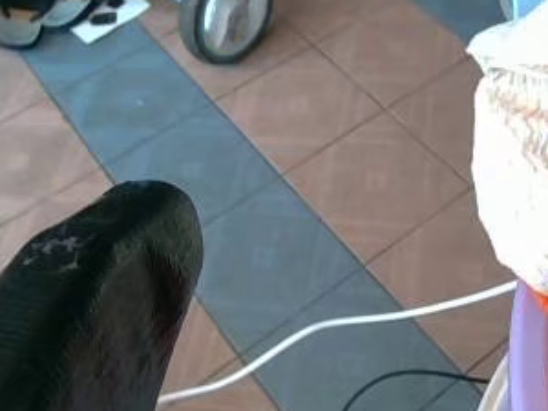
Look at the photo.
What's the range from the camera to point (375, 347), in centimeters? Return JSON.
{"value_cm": 88.8}
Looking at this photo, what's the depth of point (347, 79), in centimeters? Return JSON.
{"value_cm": 110.9}
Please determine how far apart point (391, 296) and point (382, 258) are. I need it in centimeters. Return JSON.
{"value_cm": 5.5}
